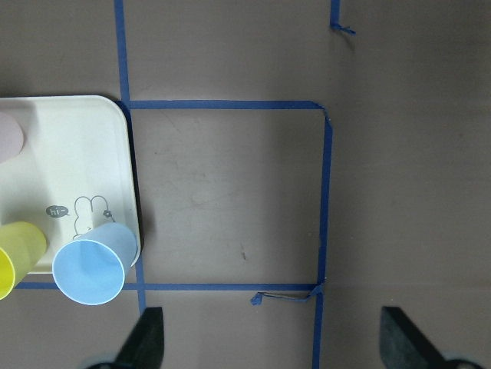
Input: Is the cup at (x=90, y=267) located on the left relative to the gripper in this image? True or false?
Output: true
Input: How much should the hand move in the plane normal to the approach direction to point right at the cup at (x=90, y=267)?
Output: 20.3 cm left / 7.0 cm down
